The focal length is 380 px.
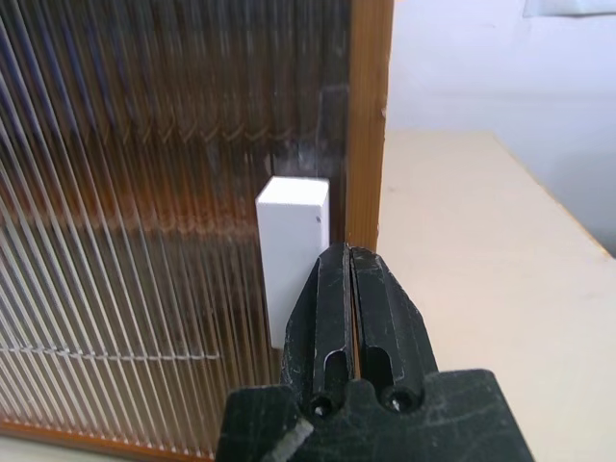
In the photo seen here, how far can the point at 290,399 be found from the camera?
61 millimetres

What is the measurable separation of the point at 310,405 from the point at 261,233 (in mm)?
52

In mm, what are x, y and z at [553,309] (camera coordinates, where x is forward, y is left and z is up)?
(318, -211, -67)

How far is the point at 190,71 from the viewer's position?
0.109m

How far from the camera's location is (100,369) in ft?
0.583

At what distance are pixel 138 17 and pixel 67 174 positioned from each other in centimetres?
6.1

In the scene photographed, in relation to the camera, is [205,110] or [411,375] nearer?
[411,375]

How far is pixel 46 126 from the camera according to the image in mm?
125

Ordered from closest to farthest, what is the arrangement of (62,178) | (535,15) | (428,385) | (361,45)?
1. (428,385)
2. (361,45)
3. (62,178)
4. (535,15)

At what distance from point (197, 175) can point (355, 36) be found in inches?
2.57

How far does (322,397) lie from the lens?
6.4 centimetres

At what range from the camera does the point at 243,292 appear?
14.6cm

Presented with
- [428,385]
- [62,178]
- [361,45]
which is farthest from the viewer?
[62,178]

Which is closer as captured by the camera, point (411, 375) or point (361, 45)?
point (411, 375)

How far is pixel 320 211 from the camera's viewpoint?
0.099 metres

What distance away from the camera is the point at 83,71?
11.3 centimetres

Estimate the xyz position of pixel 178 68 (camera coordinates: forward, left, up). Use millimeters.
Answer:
(109, 37, 47)

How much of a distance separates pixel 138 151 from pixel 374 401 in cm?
10.6

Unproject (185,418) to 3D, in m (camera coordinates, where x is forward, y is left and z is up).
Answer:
(0.181, 0.058, -0.091)

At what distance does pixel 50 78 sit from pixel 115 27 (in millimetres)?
30

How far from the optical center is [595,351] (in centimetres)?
27.9

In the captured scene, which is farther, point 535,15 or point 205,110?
point 535,15

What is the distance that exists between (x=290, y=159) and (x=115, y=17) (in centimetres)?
6.2
